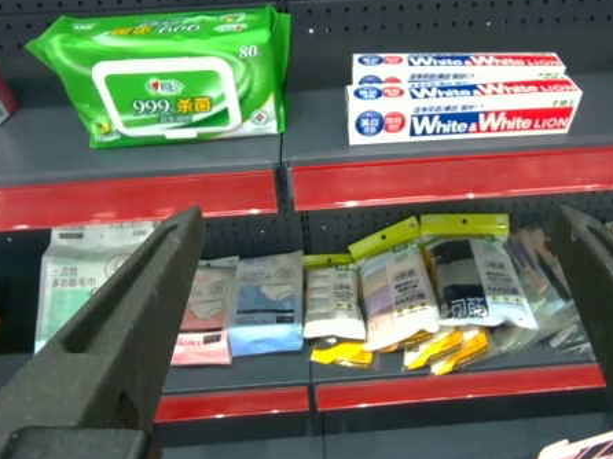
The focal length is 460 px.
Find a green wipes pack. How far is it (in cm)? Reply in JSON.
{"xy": [164, 72], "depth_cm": 36.4}
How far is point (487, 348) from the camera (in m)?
0.65
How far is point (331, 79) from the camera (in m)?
0.53
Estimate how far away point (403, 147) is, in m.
0.40
